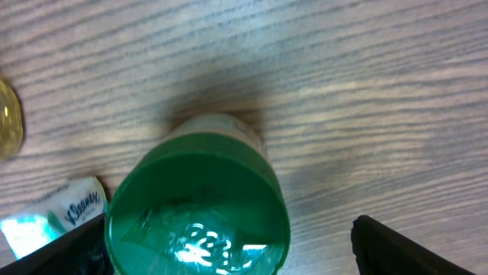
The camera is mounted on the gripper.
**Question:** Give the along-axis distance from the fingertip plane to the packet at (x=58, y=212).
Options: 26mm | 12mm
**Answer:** 26mm

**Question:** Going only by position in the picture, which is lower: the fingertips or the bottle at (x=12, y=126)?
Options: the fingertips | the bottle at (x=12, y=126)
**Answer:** the fingertips

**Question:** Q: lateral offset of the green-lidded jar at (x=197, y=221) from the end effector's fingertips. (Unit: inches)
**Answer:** Left: 0.5in.

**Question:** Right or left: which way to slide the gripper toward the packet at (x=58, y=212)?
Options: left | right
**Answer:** left

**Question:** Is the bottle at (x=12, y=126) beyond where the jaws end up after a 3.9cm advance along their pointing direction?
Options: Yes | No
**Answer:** Yes

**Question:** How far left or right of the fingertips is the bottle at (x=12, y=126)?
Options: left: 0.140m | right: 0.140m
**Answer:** left: 0.140m

